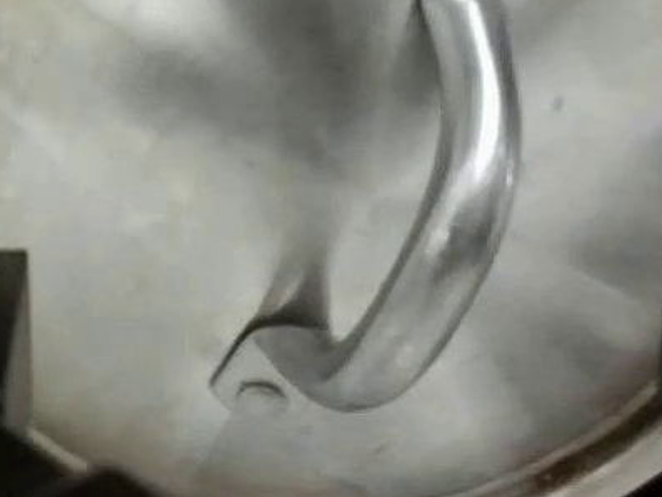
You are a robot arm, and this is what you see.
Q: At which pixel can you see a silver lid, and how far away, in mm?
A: column 115, row 79, 202 millimeters
